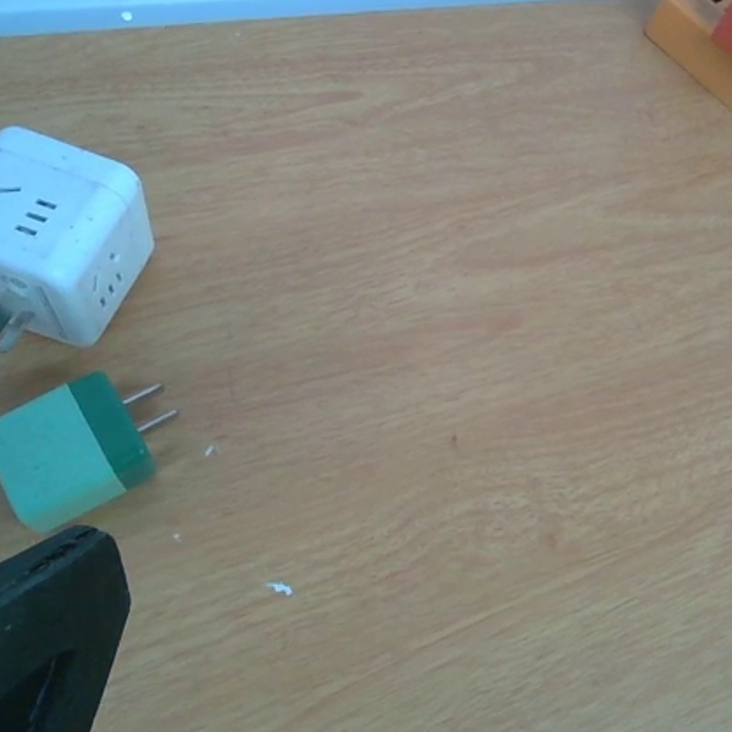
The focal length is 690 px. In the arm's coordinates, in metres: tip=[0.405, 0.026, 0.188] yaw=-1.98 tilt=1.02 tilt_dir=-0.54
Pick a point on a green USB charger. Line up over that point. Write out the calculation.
Green USB charger: pixel (67, 453)
Spot straight below the gripper: (336, 678)
Error right in the picture ≈ -0.101 m
Error up in the picture ≈ 0.063 m
Picture right, in the arm's axes = (cos(yaw), sin(yaw)) = (cos(-1.98), sin(-1.98)) = (-0.398, -0.917)
Picture up, in the arm's axes = (-sin(yaw), cos(yaw)) = (0.917, -0.398)
Move = error right · picture right + error up · picture up = -0.101 · (-0.398, -0.917) + 0.063 · (0.917, -0.398) = (0.098, 0.068) m
Goal = tip + move = (0.405, 0.026) + (0.098, 0.068) = (0.503, 0.094) m
Distance to move = √(0.098² + 0.068²) = 0.119 m
Lined up already (within 0.02 m)? 0.119 ≥ 0.02, so no
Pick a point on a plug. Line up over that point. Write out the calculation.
Plug: pixel (35, 236)
Spot straight below the gripper: (336, 678)
Error right in the picture ≈ -0.122 m
Error up in the picture ≈ 0.128 m
Picture right, in the arm's axes = (cos(yaw), sin(yaw)) = (cos(-1.98), sin(-1.98)) = (-0.398, -0.917)
Picture up, in the arm's axes = (-sin(yaw), cos(yaw)) = (0.917, -0.398)
Move = error right · picture right + error up · picture up = -0.122 · (-0.398, -0.917) + 0.128 · (0.917, -0.398) = (0.166, 0.061) m
Goal = tip + move = (0.405, 0.026) + (0.166, 0.061) = (0.571, 0.087) m
Distance to move = √(0.166² + 0.061²) = 0.177 m
Lined up already (within 0.02 m)? 0.177 ≥ 0.02, so no
